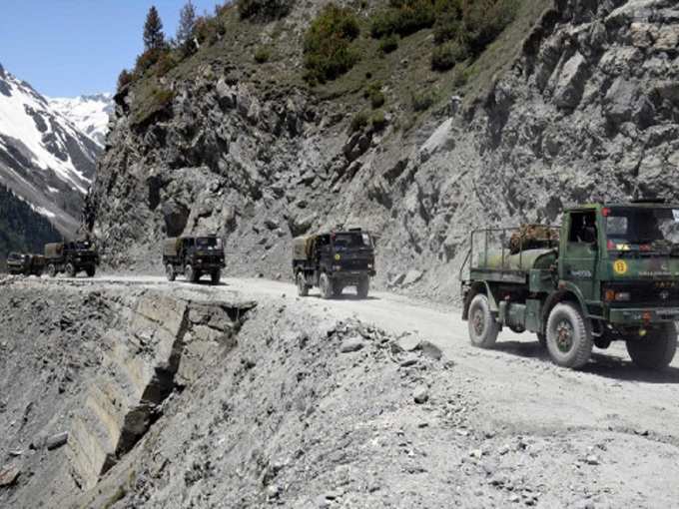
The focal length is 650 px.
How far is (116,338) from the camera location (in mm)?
23766

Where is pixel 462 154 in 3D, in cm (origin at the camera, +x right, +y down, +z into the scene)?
(526, -428, 2788)

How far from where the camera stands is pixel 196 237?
33031 mm

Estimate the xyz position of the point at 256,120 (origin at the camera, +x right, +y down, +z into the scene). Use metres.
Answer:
(-5.78, -9.31, 45.31)

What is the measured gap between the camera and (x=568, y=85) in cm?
2198

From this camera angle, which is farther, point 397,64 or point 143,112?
point 143,112

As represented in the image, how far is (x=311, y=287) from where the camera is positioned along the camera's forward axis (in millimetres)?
25906

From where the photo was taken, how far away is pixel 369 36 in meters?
47.9

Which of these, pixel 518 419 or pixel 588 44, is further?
pixel 588 44

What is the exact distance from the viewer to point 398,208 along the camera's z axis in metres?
31.3

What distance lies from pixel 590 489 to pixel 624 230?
5578mm

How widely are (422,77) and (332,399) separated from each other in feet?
105

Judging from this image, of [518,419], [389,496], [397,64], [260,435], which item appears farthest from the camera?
[397,64]

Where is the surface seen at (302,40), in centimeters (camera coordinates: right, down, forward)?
(-290, -1657, 5056)

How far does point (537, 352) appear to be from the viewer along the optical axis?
43.2 ft

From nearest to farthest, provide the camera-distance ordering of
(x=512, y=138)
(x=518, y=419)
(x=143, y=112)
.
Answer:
1. (x=518, y=419)
2. (x=512, y=138)
3. (x=143, y=112)

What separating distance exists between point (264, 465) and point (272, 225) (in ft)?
103

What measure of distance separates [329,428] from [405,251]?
20.3m

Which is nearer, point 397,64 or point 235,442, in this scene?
point 235,442

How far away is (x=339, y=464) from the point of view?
7.75 meters

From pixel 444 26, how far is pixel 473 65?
8.06 metres

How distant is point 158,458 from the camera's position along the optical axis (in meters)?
15.2

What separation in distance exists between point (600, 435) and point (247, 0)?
178 ft
